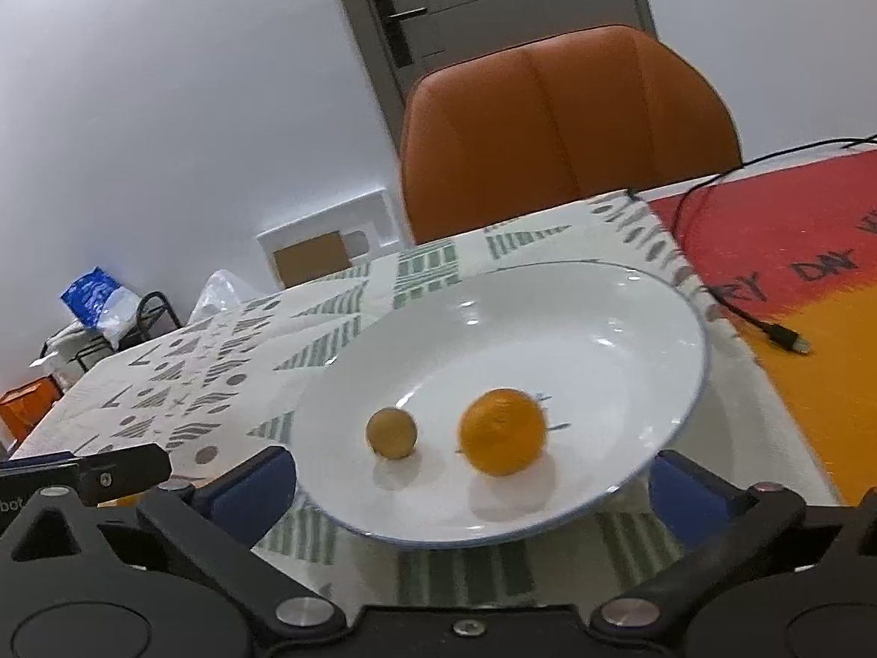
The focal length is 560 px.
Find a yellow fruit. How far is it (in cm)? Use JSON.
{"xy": [500, 430], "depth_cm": 22.9}
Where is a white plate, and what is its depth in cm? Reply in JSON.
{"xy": [603, 343], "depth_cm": 29.5}
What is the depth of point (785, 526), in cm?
7.2
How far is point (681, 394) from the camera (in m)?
0.214
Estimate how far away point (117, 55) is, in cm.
144.7
